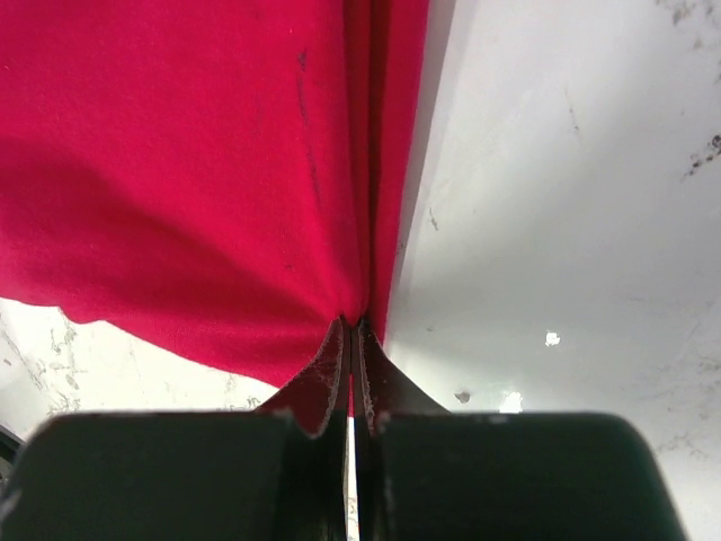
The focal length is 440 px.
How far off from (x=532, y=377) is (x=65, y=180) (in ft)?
0.62

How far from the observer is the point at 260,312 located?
0.16 m

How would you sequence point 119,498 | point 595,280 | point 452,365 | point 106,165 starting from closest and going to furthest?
point 119,498 → point 595,280 → point 452,365 → point 106,165

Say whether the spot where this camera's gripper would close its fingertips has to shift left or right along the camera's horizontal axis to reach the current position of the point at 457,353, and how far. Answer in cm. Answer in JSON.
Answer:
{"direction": "right", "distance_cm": 3.4}

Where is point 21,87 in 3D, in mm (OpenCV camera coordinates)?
(-124, -68, 161)

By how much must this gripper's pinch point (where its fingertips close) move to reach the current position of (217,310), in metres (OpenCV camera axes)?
(-0.053, -0.006, 0.022)

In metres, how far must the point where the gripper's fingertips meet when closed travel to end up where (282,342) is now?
0.03

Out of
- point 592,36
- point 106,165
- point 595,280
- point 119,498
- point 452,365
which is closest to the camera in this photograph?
point 119,498

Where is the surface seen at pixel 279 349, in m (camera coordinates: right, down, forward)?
(-0.030, 0.030, 0.168)

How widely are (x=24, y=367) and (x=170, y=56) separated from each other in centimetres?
32.4

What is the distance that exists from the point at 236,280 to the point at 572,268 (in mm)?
113

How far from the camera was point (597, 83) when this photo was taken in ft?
0.30

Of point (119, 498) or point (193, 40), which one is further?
point (193, 40)

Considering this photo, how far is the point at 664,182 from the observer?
0.10 m

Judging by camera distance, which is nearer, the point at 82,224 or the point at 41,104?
the point at 41,104

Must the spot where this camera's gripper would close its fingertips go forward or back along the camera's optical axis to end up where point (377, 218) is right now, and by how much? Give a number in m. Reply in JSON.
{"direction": "back", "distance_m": 0.023}

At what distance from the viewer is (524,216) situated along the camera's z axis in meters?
0.11

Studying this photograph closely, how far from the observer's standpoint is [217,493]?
3.0cm

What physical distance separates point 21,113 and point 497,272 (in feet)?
0.60

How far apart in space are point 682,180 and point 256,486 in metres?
0.10

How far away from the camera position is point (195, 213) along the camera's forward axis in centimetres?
15.7

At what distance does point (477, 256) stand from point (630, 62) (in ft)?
0.18

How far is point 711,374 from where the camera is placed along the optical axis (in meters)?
0.11

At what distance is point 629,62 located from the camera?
0.09 meters

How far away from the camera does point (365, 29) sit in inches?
4.03

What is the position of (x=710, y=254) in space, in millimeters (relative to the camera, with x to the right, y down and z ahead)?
(79, -4, 97)

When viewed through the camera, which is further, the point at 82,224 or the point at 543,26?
the point at 82,224
